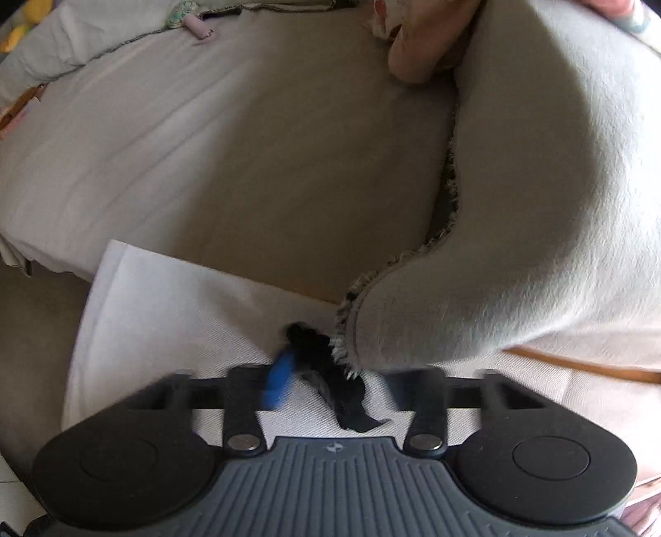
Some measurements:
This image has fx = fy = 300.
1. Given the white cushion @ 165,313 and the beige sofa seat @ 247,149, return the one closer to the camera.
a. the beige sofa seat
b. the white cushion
b
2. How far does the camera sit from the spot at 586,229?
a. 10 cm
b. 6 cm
b
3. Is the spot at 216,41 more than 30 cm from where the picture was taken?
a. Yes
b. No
a
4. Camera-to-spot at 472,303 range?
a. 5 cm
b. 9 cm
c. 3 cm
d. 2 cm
b
